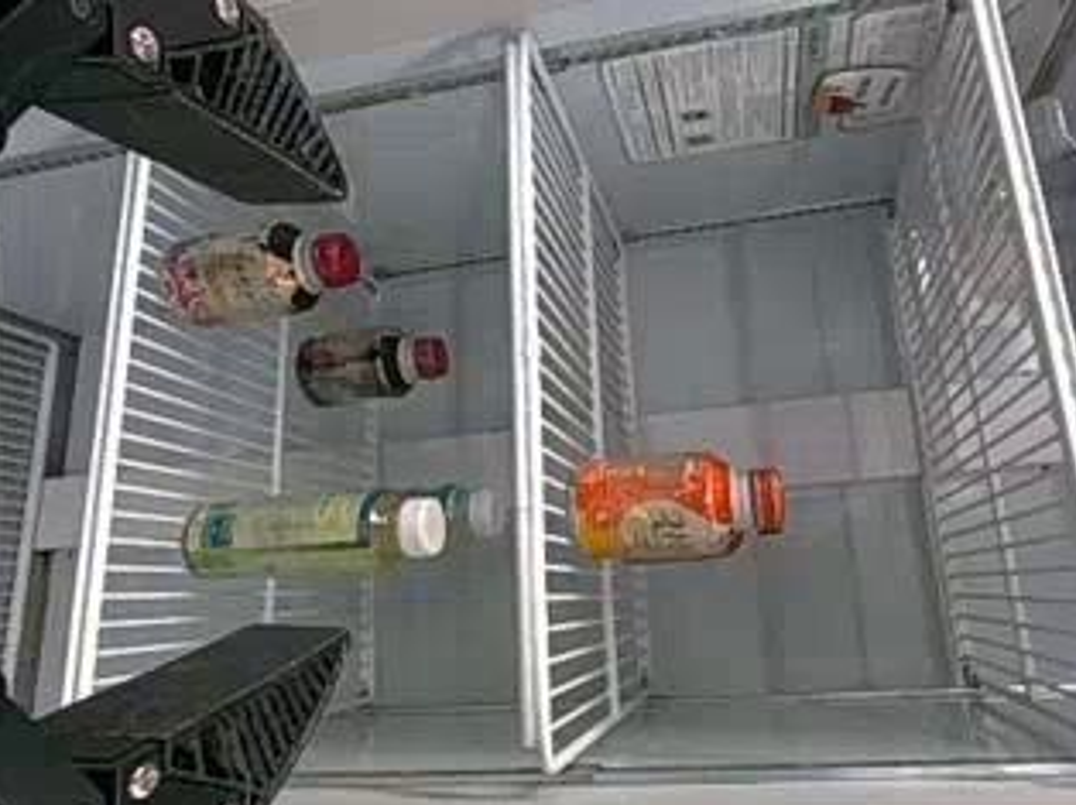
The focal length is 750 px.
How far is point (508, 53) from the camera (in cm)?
47.1
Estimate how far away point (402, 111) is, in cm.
56.8
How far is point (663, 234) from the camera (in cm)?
78.5
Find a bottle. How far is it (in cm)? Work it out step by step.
Pixel: (669, 505)
Edges: (577, 506), (783, 506)
Span in the image = 783 - 577 = 206 px
Physical span ≈ 12.8 cm
Distance from the camera = focal length · physical span / span in the image = 750 · 12.8 / 206 = 46.6 cm
